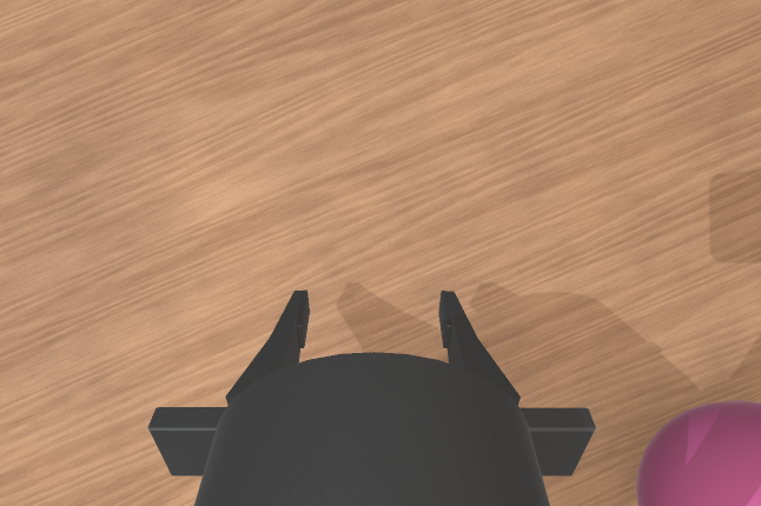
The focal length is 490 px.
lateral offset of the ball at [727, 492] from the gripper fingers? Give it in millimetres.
right by 96 mm
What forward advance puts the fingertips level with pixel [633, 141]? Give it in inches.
1.9 in
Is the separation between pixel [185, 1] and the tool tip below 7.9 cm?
no
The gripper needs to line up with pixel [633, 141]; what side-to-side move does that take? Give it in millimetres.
right by 91 mm
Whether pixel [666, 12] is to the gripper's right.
yes
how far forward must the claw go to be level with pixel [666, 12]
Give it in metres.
0.072 m
